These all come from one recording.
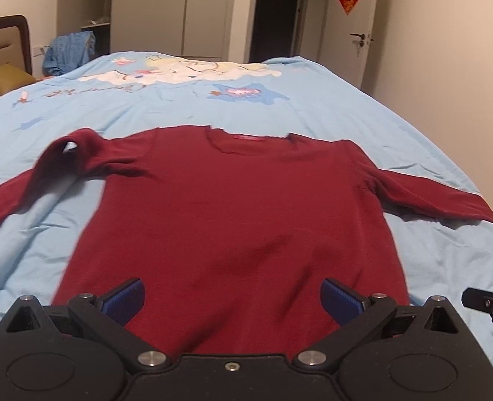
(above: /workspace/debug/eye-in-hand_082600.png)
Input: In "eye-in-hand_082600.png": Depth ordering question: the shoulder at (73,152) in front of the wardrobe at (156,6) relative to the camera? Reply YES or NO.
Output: YES
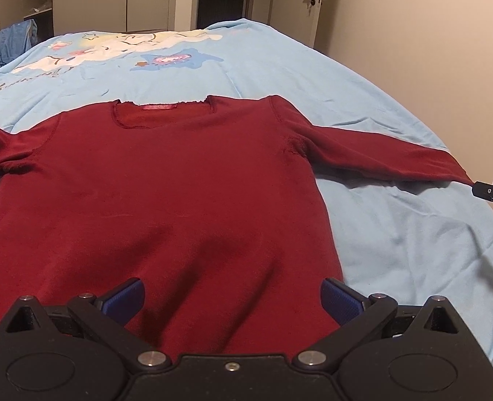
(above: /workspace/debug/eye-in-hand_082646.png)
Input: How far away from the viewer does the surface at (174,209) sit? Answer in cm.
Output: 24.4 centimetres
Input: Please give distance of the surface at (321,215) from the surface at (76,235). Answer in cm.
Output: 22.9 centimetres
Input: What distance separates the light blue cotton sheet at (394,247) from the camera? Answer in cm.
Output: 26.1 centimetres
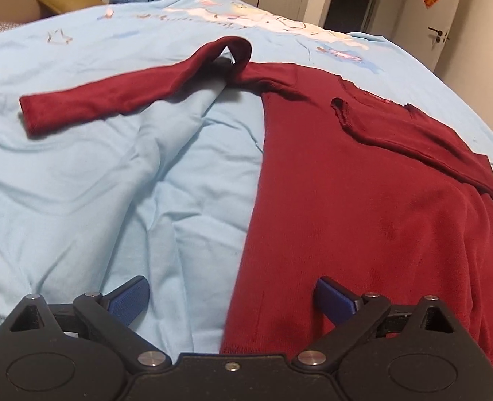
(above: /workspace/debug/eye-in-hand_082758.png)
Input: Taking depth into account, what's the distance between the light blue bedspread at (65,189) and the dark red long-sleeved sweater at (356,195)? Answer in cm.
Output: 24.4 centimetres
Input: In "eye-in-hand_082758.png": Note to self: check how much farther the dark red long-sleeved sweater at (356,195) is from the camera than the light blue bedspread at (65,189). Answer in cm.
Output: 6.5 centimetres
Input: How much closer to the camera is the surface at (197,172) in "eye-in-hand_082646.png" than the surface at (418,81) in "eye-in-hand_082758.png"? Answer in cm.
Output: 54.0 centimetres
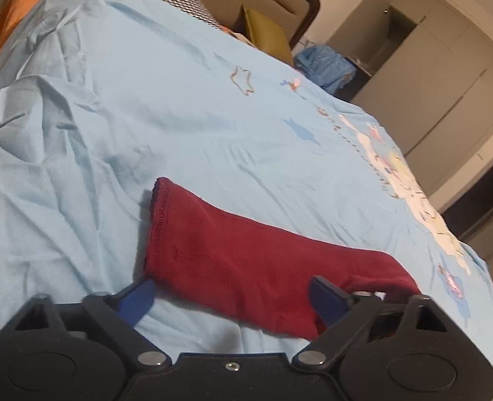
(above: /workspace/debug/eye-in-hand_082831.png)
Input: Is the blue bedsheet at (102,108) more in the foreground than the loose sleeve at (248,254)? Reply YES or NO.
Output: YES
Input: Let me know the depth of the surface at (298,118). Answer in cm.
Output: 67.9 centimetres
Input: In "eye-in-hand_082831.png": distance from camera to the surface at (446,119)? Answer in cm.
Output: 219.1 centimetres
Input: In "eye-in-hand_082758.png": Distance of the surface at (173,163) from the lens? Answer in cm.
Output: 22.8 centimetres
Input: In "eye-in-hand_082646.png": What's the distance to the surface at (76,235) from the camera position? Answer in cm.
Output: 20.5 centimetres
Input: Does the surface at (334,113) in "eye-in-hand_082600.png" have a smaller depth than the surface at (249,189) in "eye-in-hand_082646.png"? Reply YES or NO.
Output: NO
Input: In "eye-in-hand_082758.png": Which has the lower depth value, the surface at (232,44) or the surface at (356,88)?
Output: the surface at (232,44)
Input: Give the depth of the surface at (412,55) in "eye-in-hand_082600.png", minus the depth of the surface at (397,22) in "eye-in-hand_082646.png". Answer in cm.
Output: 35.7 centimetres
